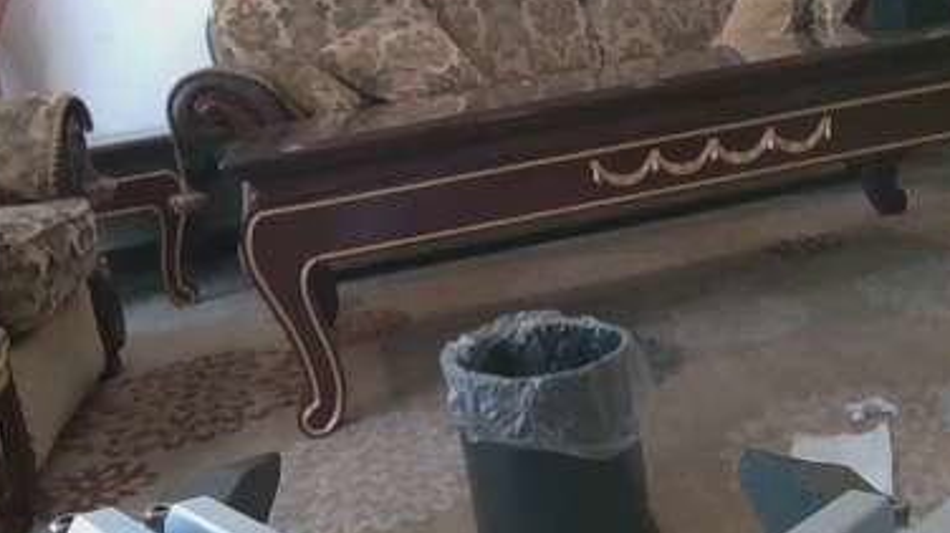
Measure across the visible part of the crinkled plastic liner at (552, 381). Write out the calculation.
Real span ≈ 23.1 cm
Edges: (444, 366), (644, 395)
Apparent span = √((644 - 444)² + (395 - 366)²) = 202 px
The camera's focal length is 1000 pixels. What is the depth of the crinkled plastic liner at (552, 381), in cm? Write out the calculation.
Distance from the camera = focal length · real span / apparent span = 1000 · 23.1 / 202 = 114.4 cm
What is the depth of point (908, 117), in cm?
180.8
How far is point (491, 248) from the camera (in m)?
2.848
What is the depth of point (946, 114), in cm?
182.1
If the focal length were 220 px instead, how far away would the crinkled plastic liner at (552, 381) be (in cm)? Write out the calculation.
Distance from the camera = focal length · real span / apparent span = 220 · 23.1 / 202 = 25.2 cm
